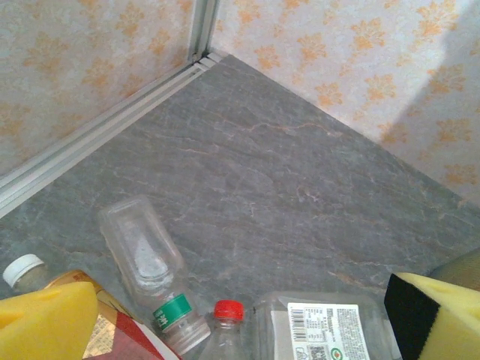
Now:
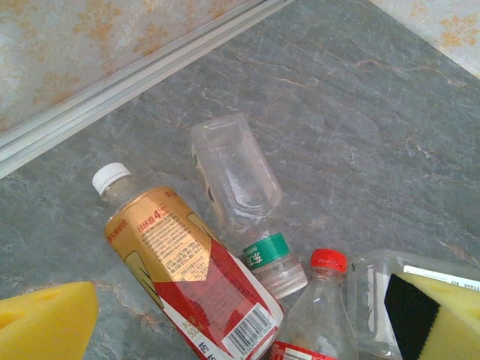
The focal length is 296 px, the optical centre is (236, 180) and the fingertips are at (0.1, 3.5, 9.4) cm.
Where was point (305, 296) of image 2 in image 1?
[211, 344]
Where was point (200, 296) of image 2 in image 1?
out of view
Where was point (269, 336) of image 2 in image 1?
out of view
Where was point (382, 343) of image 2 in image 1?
out of view
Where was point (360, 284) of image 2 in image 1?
[261, 323]
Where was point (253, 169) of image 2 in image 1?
[154, 243]
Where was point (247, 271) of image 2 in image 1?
[152, 335]
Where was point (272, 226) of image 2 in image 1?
[176, 288]
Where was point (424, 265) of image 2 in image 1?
[308, 299]
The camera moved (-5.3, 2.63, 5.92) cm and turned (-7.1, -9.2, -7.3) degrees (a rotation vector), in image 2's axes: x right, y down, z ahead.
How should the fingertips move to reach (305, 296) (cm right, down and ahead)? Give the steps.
Same point in image 1: (211, 344)
Lens distortion: small
Without the rotation = (211, 344) rotated by (7.1, 9.2, 7.3) degrees = (241, 297)
Shift in x = 241 - 305 = -64 px
Pixels from centre = 241 - 236 = 5 px
Depth = (focal length * move right - pixels from centre * move ahead) / shift = (296 * (-5.3) - 5 * 5.92) / (-64) = (-1568.8 - 29.6) / (-64) = -1598.4 / (-64) = 25.0 cm
Right of the camera = (x - centre x) * depth / focal length = (305 - 236) * 25.0 / 296 = 5.8 cm
Down from the camera = (y - centre y) * depth / focal length = (296 - 180) * 25.0 / 296 = 9.8 cm
From the fingertips = (right, down, depth) - fingertips = (5.8, 9.8, 25.0) - (0.1, 3.5, 9.4) = (5.7, 6.3, 15.6) cm
If I closed now, would that point be between the fingertips? no
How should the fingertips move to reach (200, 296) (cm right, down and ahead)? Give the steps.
Same point in image 1: out of view, so can't triangulate
Depth: about 19.5 cm
Right of the camera = (x - centre x) * depth / focal length = (200 - 236) * 19.5 / 296 = -2.4 cm
Down from the camera = (y - centre y) * depth / focal length = (296 - 180) * 19.5 / 296 = 7.6 cm
From the fingertips = (right, down, depth) - fingertips = (-2.4, 7.6, 19.5) - (0.1, 3.5, 9.4) = (-2.5, 4.1, 10.1) cm
If I closed now, would that point be between the fingertips? no
